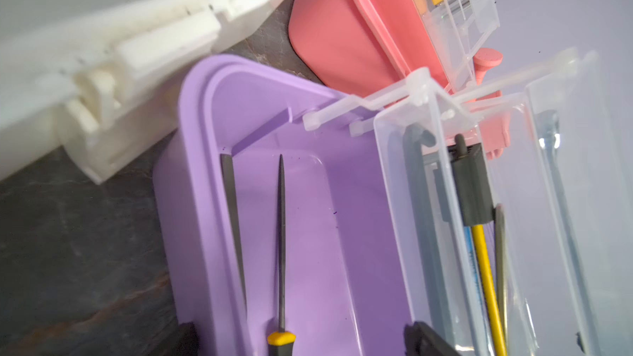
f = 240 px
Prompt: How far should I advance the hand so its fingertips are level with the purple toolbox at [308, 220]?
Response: About 9.6 centimetres along the axis.

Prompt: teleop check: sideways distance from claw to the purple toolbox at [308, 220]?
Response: 0.9 centimetres right, approximately.

